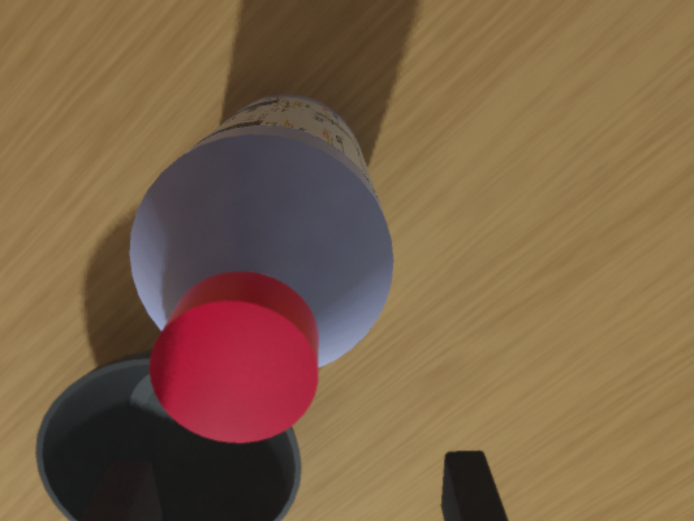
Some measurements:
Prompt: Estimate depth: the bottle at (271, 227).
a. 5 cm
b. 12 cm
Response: b

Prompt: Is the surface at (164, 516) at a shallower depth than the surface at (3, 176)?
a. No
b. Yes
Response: a

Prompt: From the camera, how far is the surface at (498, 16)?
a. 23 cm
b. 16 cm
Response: a

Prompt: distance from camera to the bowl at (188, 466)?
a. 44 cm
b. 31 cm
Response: b

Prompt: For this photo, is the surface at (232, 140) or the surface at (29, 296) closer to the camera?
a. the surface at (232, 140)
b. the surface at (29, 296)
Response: a

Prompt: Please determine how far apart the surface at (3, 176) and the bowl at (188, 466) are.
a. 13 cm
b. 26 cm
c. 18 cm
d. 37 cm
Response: c

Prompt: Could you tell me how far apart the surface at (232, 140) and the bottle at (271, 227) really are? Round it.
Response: 3 cm

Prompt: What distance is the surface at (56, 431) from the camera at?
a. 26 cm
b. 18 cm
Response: a

